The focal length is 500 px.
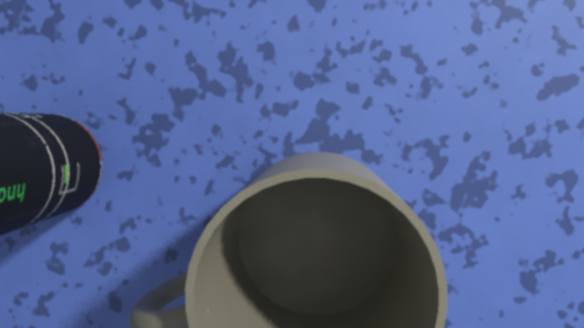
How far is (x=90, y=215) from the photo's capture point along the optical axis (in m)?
0.276

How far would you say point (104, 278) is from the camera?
0.914 ft

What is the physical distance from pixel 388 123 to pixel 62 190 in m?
0.162

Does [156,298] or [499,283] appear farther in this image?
[499,283]

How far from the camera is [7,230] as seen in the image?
0.680 feet

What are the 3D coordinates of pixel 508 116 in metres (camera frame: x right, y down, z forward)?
(0.114, -0.025, 0.258)

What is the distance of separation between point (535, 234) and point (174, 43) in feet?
0.714

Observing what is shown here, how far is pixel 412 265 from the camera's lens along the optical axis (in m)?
0.219

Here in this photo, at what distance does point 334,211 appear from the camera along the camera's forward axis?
264mm

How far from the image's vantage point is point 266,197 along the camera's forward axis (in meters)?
0.265

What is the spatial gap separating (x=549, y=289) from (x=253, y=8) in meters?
0.219

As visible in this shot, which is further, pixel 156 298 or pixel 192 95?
pixel 192 95

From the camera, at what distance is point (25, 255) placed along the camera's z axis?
0.919 feet

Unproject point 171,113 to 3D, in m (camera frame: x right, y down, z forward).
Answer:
(-0.064, -0.027, 0.269)

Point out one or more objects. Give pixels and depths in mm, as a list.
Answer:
- can [16, 172]: 195 mm
- mug [307, 272]: 268 mm

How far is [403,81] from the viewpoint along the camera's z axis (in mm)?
260

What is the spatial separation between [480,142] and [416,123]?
0.118ft
